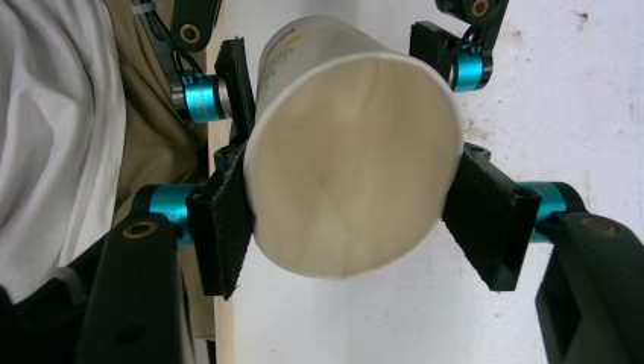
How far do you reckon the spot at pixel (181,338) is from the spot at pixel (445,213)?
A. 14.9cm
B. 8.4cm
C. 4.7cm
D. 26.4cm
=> B. 8.4cm
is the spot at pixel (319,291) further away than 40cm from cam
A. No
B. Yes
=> A. No
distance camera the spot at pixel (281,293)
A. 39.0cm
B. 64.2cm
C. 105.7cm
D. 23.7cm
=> D. 23.7cm
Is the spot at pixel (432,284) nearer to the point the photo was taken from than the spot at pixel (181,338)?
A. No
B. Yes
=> A. No
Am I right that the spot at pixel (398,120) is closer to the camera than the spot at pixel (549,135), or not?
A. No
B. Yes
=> B. Yes
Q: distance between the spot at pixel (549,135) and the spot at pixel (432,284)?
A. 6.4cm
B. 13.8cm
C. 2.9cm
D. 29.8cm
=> B. 13.8cm
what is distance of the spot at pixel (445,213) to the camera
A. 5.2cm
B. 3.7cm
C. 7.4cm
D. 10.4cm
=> D. 10.4cm
